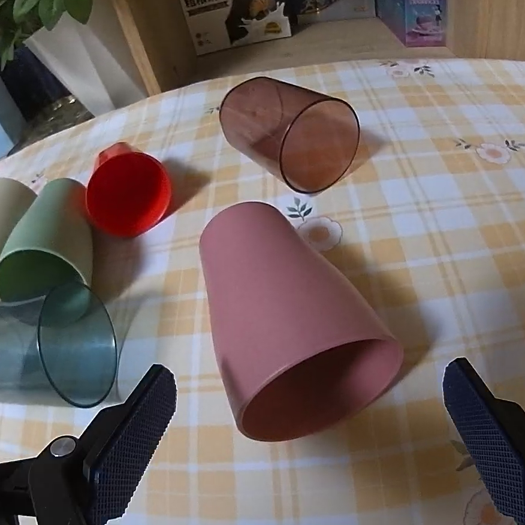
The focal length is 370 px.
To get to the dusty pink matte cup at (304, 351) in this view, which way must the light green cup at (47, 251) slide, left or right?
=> right
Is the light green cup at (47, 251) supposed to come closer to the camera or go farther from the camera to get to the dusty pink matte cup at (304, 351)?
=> closer
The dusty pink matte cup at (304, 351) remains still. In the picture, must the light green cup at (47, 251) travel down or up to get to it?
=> down
